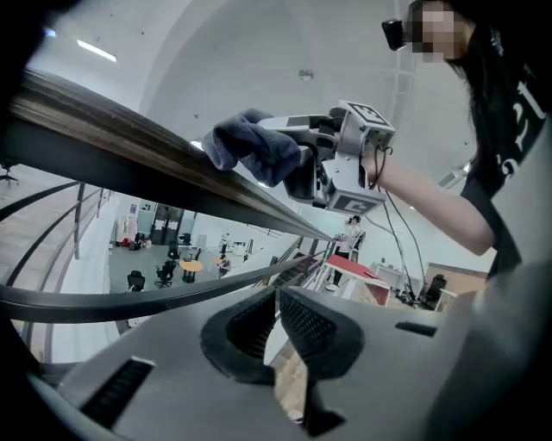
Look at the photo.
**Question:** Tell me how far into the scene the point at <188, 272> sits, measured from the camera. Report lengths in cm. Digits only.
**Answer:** 514.3

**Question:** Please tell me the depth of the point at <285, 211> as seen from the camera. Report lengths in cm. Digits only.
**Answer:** 45.1

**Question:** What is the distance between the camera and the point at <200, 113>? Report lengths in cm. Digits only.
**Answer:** 289.9

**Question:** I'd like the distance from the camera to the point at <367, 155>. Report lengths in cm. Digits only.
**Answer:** 14.1

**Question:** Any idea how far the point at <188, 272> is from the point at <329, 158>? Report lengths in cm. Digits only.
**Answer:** 704.3

